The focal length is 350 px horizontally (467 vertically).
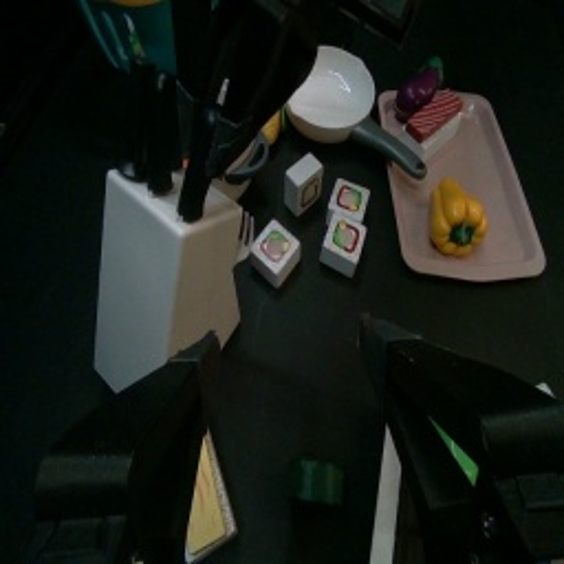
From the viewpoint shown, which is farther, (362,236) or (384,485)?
(362,236)

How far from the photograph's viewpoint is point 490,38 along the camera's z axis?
52.7 cm

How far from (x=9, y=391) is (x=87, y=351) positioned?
6.5 cm

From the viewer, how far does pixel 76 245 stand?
1.162 ft

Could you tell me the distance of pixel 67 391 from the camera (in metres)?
0.295

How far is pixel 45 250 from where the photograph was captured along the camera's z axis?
35.2 cm

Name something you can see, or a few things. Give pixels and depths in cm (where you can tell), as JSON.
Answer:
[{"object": "block", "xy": [155, 276]}, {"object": "white bowl", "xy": [333, 93], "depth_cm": 45.3}]

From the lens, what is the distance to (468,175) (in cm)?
41.2

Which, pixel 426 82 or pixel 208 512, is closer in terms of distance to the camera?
pixel 208 512

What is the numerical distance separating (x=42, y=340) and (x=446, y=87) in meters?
0.538

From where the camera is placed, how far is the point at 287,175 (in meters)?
0.353

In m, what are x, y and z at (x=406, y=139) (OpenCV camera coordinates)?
(0.150, -0.132, 0.417)

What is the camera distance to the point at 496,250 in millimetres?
365

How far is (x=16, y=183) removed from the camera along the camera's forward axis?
1.271ft

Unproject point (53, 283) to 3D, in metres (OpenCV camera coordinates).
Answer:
(-0.225, -0.001, 0.337)

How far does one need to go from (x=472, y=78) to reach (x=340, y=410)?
0.423m

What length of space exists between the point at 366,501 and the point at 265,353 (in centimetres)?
12.1
